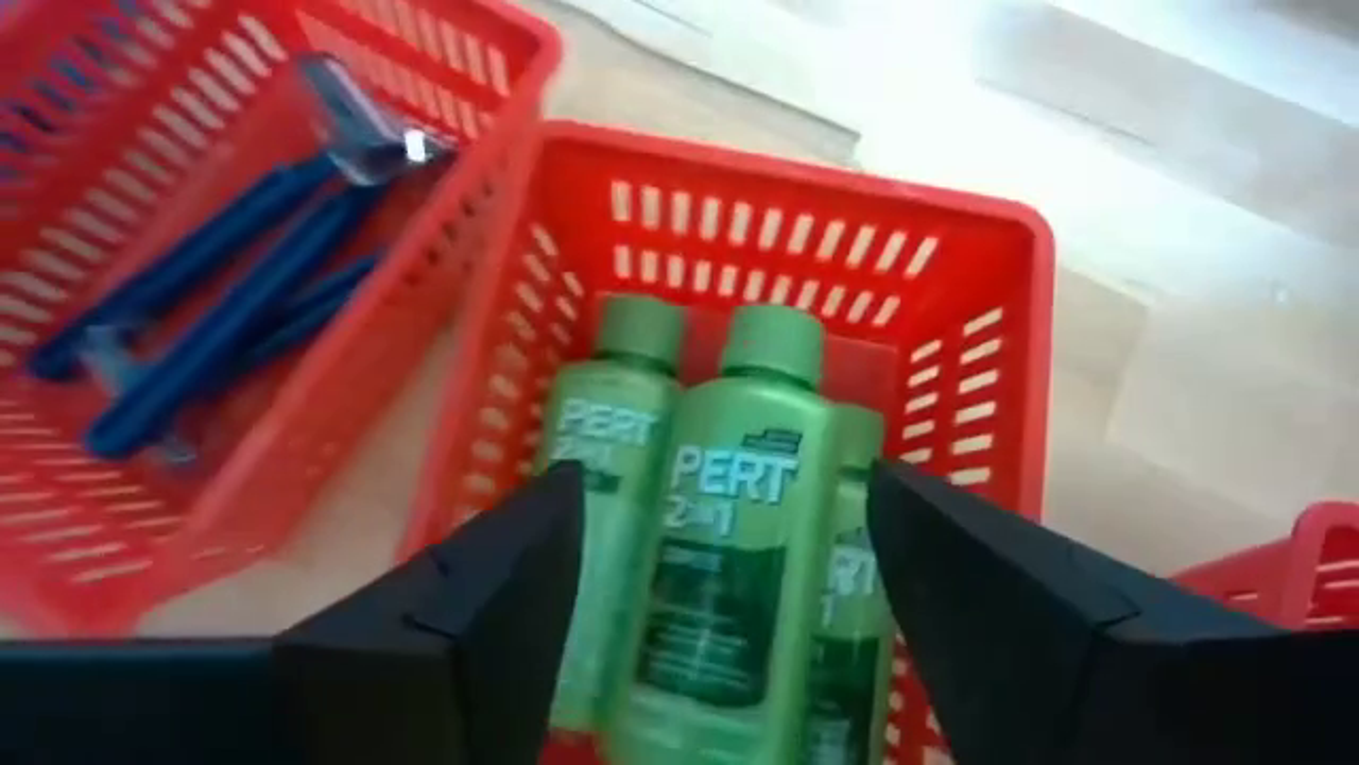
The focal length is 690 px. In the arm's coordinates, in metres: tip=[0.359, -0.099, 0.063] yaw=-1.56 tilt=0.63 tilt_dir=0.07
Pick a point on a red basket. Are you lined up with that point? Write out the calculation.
Red basket: at (807, 181)
Going straight down, the gripper lands at: (733, 516)
Error right in the picture: about 0.017 m
Error up in the picture: about 0.068 m
Picture right, in the arm's axes = (cos(yaw), sin(yaw)) = (cos(-1.56), sin(-1.56)) = (0.011, -1.000)
Picture up, in the arm's axes = (-sin(yaw), cos(yaw)) = (1.000, 0.011)
Move = error right * picture right + error up * picture up = 0.017 * (0.011, -1.000) + 0.068 * (1.000, 0.011) = (0.068, -0.016) m
Goal = tip + move = (0.359, -0.099) + (0.068, -0.016) = (0.427, -0.115) m
Length of the move = sqrt(0.068^2 + (-0.016)^2) = 0.070 m
Lined up (within 0.02 m)? 0.070 >= 0.02, so no
